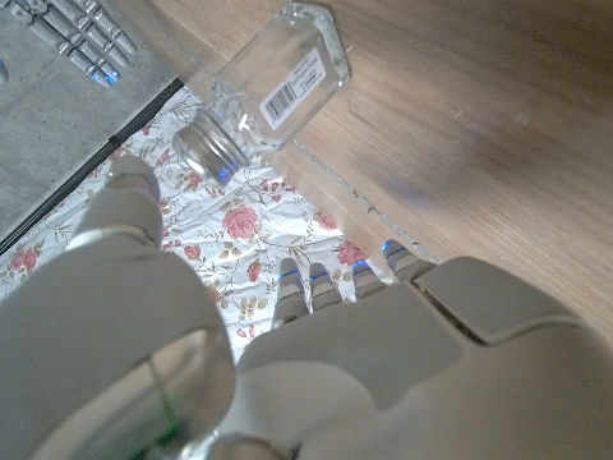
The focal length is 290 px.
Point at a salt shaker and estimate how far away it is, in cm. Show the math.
Position in the image: (285, 74)
Opposite edges: (192, 168), (333, 26)
Size in pixels = √((333 - 192)² + (168 - 26)²) = 200 px
True size ≈ 9.3 cm
Depth = focal length · true size / size in pixels = 290 · 9.3 / 200 = 13.5 cm
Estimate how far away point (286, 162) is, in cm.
50.0
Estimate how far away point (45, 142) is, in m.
0.793
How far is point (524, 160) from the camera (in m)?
0.116
